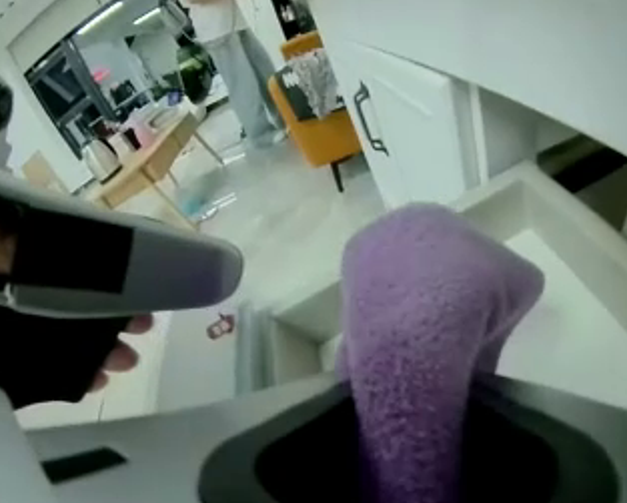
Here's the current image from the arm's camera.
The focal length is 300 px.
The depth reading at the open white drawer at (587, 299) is 143 mm.
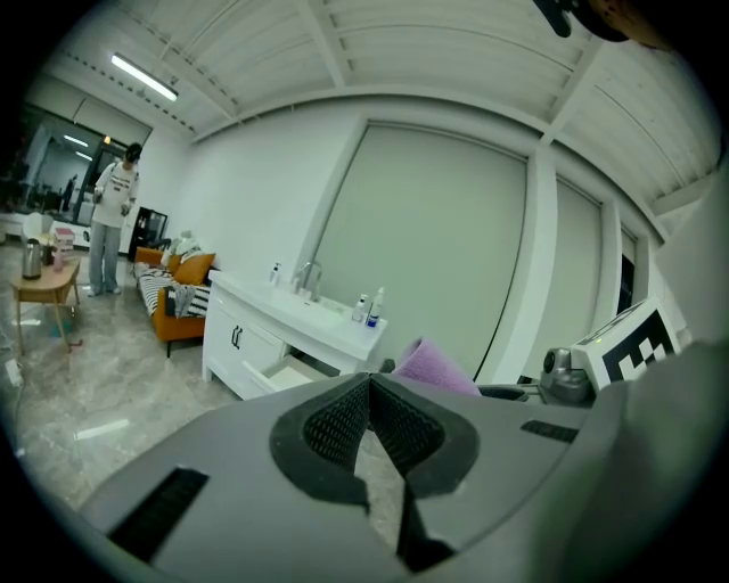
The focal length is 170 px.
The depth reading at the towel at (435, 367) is 116 mm.
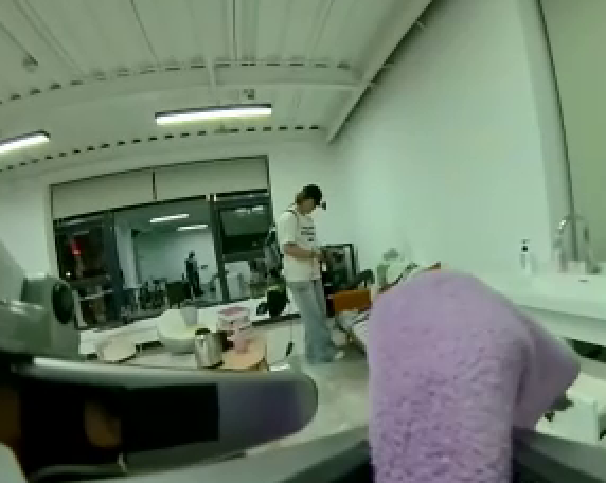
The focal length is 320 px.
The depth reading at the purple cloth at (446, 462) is 65 mm.
